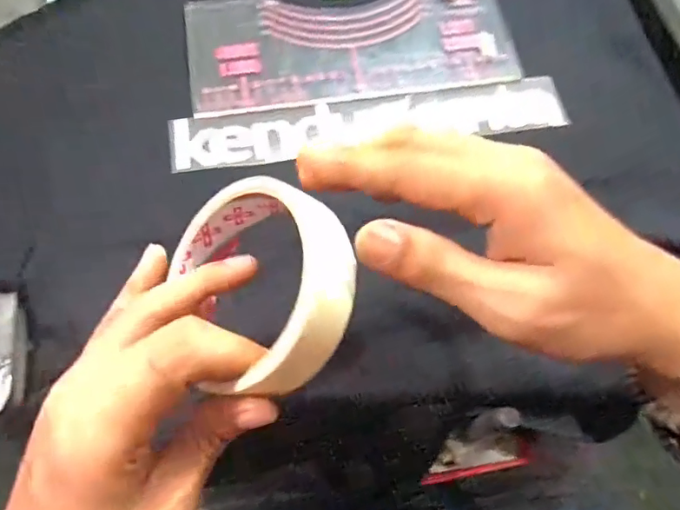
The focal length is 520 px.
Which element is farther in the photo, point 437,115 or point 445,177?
point 437,115

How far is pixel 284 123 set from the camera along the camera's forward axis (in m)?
0.391

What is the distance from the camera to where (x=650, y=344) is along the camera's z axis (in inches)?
7.88

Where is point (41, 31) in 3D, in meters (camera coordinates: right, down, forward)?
(-0.251, -0.188, 0.429)

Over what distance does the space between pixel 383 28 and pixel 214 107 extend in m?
0.156

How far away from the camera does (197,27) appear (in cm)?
41.4

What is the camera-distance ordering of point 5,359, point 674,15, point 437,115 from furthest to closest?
point 674,15 > point 437,115 > point 5,359

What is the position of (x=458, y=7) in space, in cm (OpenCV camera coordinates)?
(10.0, -20.8, 43.7)

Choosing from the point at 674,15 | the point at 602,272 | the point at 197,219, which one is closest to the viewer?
the point at 602,272

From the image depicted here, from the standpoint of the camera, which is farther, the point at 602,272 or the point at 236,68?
the point at 236,68

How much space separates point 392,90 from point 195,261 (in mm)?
238

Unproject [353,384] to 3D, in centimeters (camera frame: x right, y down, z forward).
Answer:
(1.2, 12.0, 48.2)

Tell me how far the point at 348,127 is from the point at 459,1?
0.156 meters

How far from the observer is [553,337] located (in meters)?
0.194

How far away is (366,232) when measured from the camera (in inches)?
7.59

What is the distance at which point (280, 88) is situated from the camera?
395 millimetres

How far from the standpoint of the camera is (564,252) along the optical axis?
0.619 feet

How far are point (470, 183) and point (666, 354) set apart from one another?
9.9cm

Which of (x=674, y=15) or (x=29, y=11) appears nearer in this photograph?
(x=29, y=11)

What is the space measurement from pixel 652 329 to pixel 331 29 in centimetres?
33.8

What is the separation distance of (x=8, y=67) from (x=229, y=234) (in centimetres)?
32.1

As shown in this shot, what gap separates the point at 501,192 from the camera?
0.631ft

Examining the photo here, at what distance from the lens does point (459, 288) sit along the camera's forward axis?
0.635 ft
